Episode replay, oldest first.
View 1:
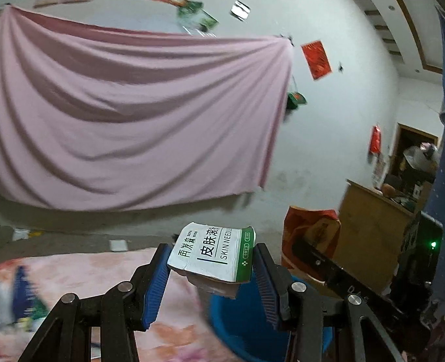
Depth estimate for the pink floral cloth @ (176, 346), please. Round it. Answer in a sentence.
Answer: The pink floral cloth @ (176, 346) sits about 0.19m away.
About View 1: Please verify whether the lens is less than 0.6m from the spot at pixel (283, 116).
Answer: Nope.
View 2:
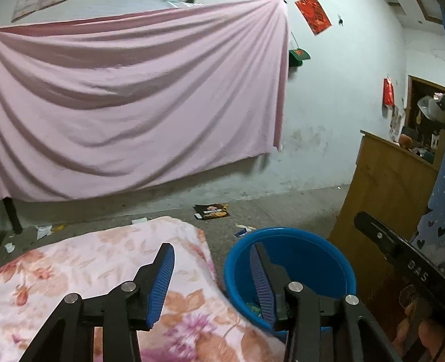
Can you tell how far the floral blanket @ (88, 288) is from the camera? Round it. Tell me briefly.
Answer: Estimated at 0.20m.
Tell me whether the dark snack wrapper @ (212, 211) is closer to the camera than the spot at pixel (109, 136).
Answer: Nope.
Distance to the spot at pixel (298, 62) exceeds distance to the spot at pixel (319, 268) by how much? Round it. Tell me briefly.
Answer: Close to 0.71m.
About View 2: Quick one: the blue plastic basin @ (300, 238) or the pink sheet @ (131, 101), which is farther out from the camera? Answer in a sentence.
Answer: The pink sheet is the more distant one.
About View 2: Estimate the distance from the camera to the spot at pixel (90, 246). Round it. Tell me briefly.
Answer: About 0.26m from the camera.
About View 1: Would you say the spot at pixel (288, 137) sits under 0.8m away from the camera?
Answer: Nope.
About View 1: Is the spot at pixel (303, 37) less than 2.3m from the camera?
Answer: Yep.
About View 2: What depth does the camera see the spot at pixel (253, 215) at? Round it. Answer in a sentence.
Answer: I'd say 1.31m.
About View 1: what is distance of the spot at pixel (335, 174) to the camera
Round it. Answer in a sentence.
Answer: The spot at pixel (335, 174) sits about 1.89m away.
